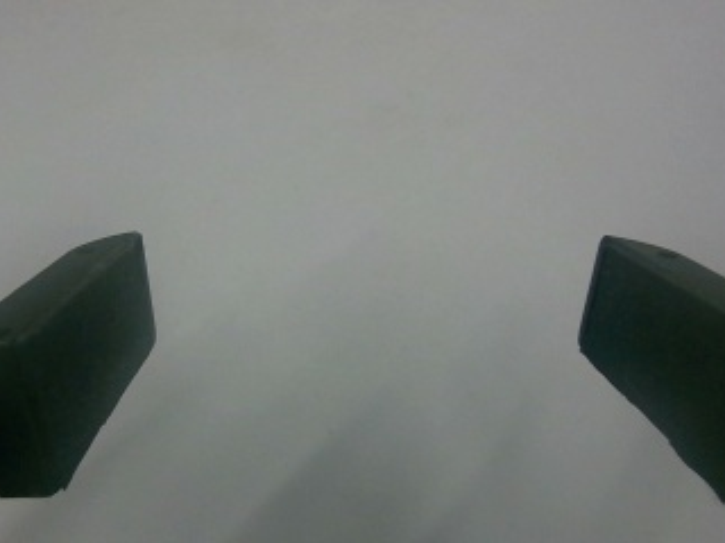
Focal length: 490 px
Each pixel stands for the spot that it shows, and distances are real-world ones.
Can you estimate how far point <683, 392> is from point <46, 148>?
About 257 mm.
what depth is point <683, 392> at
About 76 mm.
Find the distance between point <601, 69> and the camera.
About 264 mm.
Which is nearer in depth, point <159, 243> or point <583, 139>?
Point <159, 243>.
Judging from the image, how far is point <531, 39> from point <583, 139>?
About 96 mm.
